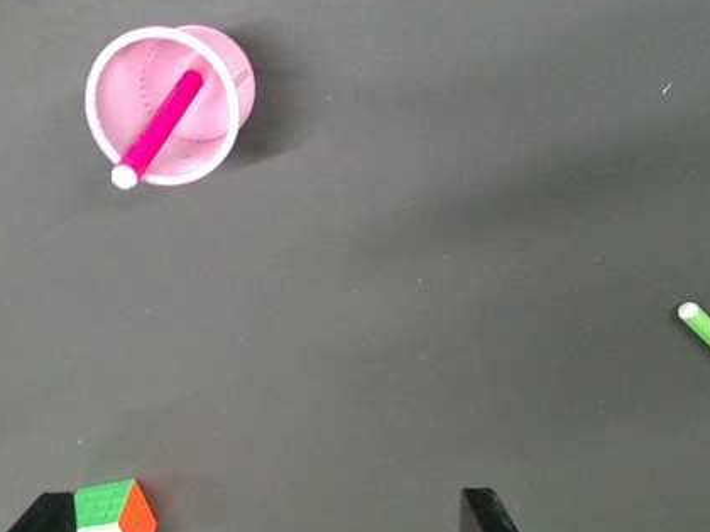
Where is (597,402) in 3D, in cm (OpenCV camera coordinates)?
(20.6, 11.7, 56.8)

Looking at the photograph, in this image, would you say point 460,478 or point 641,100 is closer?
point 641,100

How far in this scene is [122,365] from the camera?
554 mm

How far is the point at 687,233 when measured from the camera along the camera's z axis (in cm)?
51.1

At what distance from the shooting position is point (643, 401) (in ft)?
1.86

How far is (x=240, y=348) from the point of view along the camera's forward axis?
54.7 centimetres

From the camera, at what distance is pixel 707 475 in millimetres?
597

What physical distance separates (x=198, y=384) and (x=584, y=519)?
37.9 cm

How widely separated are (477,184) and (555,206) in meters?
0.06

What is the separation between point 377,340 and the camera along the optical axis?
54.5 cm

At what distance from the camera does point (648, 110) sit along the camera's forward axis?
476 mm

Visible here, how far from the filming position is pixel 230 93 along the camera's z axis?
0.38 metres

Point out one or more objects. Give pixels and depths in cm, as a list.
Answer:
- pink marker (161, 129): 38.7 cm
- pink cup (218, 65): 37.1 cm

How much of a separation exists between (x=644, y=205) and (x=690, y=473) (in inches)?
10.37

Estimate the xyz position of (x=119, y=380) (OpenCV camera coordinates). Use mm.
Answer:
(-207, 101, 560)

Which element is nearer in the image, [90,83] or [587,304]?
[90,83]

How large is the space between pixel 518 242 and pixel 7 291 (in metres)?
0.42
